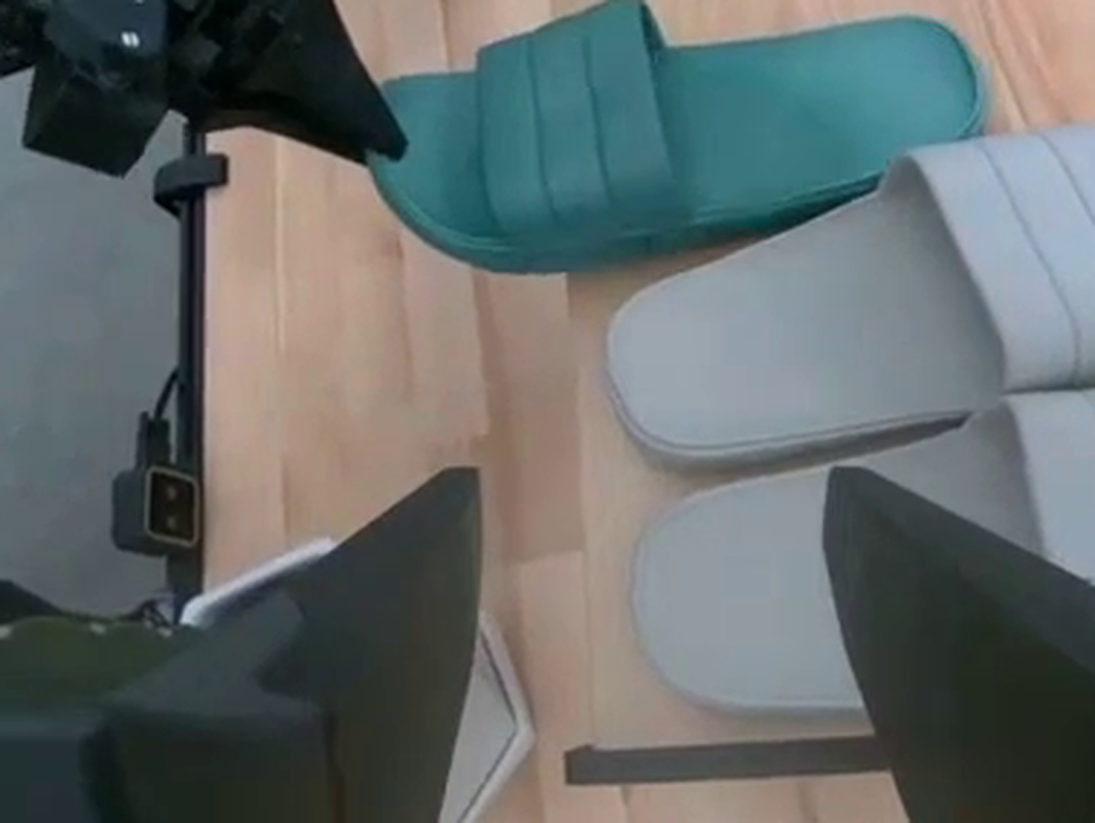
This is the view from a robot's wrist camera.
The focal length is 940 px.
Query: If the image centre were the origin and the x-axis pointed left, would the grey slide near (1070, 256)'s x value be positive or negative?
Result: negative
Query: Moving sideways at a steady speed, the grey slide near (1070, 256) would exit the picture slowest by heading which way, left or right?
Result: left
